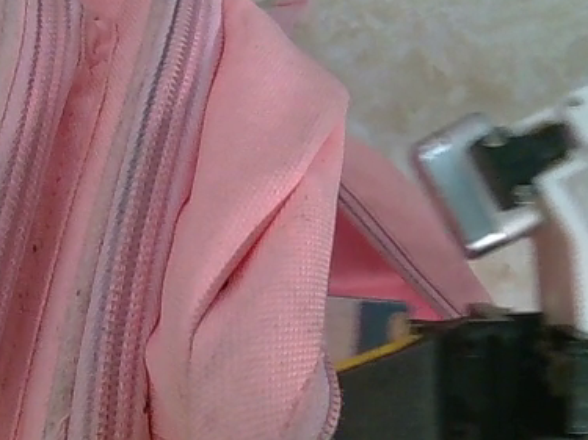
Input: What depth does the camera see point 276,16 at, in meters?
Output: Roughly 0.451 m from the viewpoint.
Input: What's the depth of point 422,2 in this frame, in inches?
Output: The camera is 18.9 in from point 422,2.
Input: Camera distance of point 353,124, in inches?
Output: Approximately 17.6 in.
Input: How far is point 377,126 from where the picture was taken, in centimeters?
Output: 44.8 cm.
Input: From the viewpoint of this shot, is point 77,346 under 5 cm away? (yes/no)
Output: no
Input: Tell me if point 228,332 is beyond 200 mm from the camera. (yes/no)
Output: no
